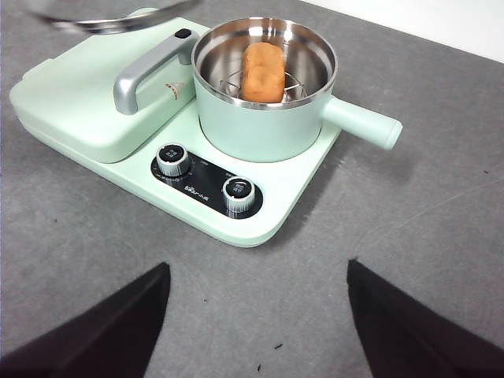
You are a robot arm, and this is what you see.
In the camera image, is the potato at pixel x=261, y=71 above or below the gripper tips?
above

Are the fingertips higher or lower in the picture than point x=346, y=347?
higher

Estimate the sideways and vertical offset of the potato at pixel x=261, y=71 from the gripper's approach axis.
right: 0.3 cm, then up: 5.1 cm

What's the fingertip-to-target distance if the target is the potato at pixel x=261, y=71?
approximately 29.1 cm

